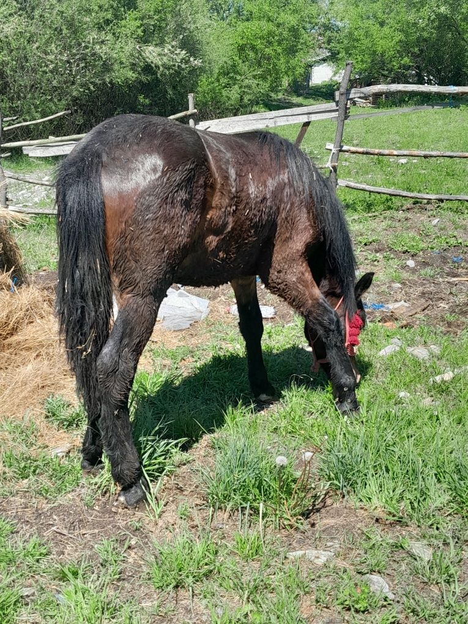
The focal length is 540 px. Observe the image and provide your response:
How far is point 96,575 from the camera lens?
8.04 ft

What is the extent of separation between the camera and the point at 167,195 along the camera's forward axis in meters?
2.78

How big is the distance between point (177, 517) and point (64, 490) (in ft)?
2.38

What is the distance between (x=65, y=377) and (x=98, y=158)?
2225 mm

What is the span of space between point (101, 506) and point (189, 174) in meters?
1.89

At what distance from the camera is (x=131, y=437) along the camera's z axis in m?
2.98

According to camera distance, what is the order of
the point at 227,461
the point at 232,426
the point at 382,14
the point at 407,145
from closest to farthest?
the point at 227,461 < the point at 232,426 < the point at 407,145 < the point at 382,14

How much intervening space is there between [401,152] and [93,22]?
15084mm

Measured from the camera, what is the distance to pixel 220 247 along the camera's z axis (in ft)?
10.6

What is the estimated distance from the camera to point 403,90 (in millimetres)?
9102

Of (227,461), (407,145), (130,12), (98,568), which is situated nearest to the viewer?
(98,568)

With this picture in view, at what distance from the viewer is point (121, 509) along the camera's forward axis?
295cm

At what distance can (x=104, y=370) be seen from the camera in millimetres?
2807

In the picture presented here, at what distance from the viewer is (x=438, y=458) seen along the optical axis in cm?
306

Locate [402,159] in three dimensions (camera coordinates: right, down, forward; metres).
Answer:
(4.15, -3.77, 13.24)

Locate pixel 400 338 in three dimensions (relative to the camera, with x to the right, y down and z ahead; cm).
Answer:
(154, 25, 497)

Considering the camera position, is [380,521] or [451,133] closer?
[380,521]

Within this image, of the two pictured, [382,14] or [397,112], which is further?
[382,14]

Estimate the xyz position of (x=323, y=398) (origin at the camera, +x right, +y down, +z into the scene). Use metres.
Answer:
(0.66, 0.63, 3.93)

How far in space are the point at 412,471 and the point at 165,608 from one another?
151 cm

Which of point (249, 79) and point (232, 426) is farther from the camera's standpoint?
point (249, 79)

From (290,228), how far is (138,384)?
1669mm

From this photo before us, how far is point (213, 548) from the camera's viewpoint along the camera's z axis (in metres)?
2.58
